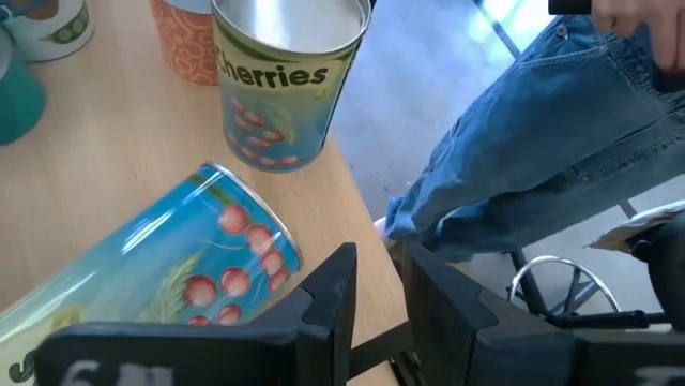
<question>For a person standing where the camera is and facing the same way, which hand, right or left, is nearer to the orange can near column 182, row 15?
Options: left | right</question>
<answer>left</answer>
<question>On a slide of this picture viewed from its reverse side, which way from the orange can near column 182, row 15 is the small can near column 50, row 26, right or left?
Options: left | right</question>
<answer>right</answer>
